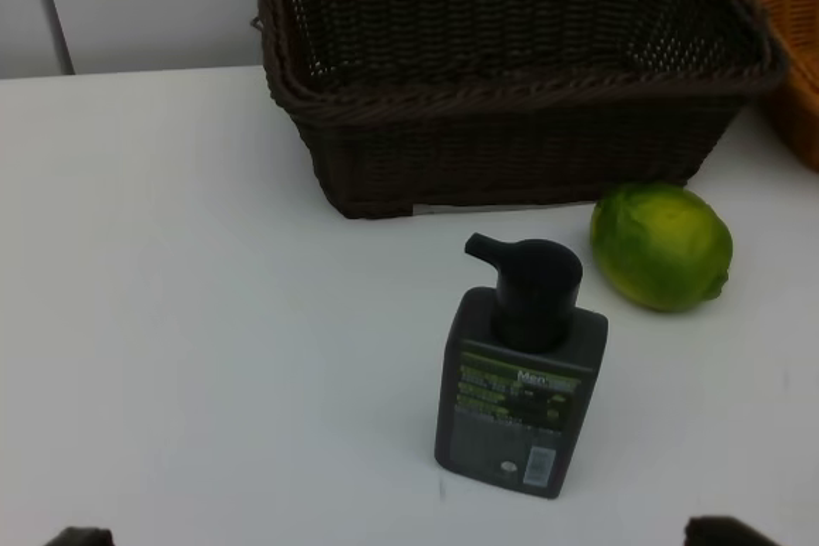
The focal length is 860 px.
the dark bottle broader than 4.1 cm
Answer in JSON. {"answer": true}
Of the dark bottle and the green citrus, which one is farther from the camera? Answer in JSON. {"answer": "green citrus"}
